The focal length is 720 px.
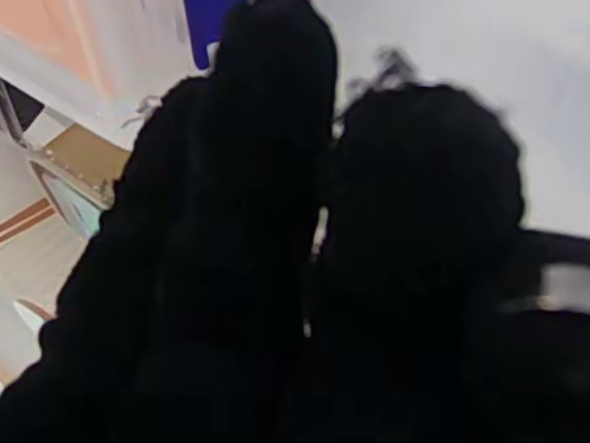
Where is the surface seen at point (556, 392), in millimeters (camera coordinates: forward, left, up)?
(68, -22, -15)

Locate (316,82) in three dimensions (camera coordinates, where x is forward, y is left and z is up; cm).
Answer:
(9.2, -0.2, 1.8)

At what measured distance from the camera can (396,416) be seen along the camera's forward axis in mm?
74

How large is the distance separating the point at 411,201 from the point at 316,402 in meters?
0.023

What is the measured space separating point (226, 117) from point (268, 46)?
11 millimetres

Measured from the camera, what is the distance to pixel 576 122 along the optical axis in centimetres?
21.6

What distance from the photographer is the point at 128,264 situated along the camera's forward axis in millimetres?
101

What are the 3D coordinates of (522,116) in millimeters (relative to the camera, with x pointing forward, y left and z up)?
(226, -65, 31)

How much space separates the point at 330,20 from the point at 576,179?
0.090 meters

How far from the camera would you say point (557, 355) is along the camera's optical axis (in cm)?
6.8

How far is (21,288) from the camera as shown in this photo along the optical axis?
2.049ft

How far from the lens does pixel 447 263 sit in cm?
7.7

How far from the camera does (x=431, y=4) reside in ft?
0.695

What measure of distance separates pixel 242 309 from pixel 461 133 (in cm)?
3.1

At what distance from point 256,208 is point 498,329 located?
1.20 inches

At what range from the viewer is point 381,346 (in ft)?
0.254

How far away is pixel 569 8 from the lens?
0.616 ft
